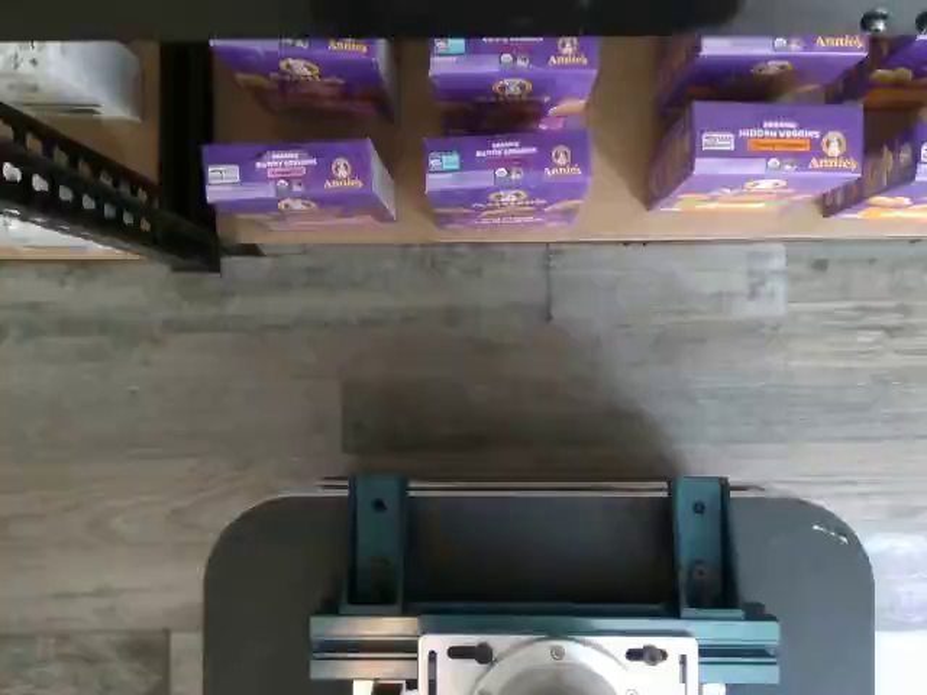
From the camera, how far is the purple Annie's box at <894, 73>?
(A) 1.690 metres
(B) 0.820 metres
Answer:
(B)
